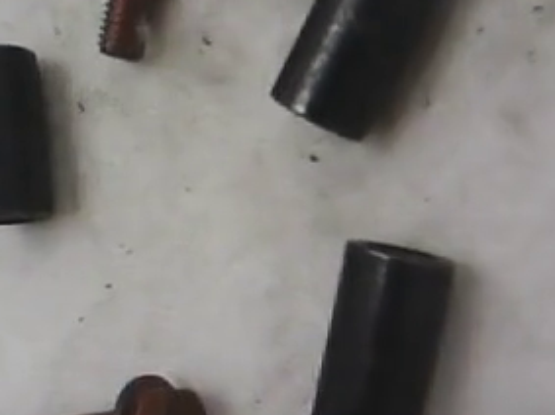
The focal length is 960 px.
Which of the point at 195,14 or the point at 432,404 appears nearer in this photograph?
the point at 432,404

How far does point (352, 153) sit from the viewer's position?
16.6cm

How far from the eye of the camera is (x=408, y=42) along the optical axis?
154 millimetres

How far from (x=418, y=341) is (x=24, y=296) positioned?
0.086 m

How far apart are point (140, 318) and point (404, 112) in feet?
0.210

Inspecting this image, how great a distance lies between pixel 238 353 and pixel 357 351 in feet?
0.102

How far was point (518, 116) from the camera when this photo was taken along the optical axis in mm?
155

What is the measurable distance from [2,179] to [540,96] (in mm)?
98

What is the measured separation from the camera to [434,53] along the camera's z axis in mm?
161

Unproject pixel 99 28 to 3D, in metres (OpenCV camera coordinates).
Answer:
(-0.035, -0.035, 0.189)

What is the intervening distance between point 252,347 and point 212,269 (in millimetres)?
16

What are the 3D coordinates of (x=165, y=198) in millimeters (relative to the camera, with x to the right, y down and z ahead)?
(-21, -2, 181)

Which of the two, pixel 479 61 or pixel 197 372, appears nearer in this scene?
pixel 479 61

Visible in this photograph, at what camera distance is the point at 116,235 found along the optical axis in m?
0.186

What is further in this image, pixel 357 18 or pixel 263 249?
pixel 263 249

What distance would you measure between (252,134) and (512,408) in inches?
2.57

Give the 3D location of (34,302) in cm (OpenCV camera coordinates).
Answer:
(-5.0, 1.9, 19.4)

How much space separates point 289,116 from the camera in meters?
0.171

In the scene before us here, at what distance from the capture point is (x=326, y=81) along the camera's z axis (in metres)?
0.153

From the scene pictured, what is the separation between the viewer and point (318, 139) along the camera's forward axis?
169 millimetres

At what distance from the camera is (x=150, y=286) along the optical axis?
182 mm
